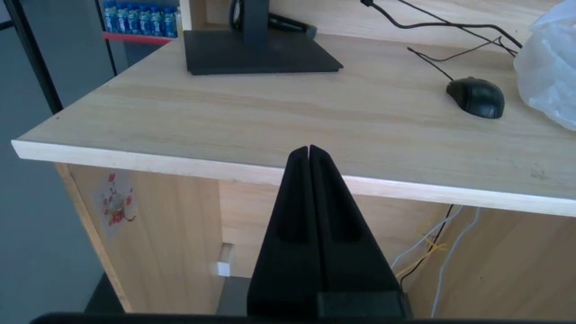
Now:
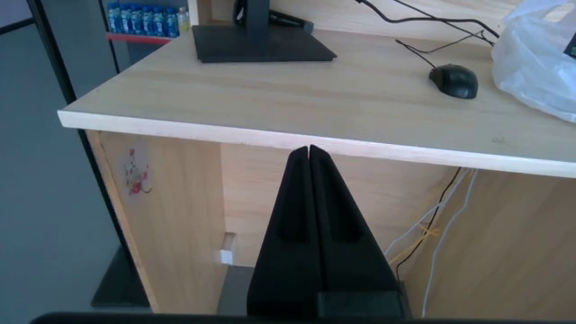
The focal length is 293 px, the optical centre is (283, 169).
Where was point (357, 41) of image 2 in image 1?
[365, 48]
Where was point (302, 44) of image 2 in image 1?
[305, 53]
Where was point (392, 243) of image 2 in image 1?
[398, 257]
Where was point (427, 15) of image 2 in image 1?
[442, 20]
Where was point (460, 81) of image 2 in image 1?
[484, 98]
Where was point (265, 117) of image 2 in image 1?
[261, 146]
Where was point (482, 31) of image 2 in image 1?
[500, 37]
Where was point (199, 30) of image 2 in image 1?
[191, 36]
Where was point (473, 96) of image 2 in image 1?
[500, 115]
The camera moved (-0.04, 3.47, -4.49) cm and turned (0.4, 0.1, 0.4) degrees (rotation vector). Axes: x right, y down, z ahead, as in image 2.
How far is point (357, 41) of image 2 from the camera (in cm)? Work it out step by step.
Same point in image 1: (365, 48)
Lens distortion: small
Without the rotation = (365, 48) rotated by (-0.4, -0.1, -0.4) degrees = (363, 50)
Parallax in y = 50 - 41 = 9 px, too small to triangulate
Estimated depth ≈ 56.0 cm
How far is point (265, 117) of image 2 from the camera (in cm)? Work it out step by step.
Same point in image 1: (261, 146)
Lens distortion: small
Without the rotation = (261, 146) rotated by (-0.4, -0.1, -0.4) degrees = (260, 148)
Parallax in y = 148 - 117 = 31 px
Pixels from centre = 148 - 169 = -21 px
Depth = (focal length * move down - pixels from centre * move ahead) / parallax = (293 * 3.47 - (-21) * (-4.49)) / 31 = (1016.71 - 94.29) / 31 = 922.42 / 31 = 29.8 cm
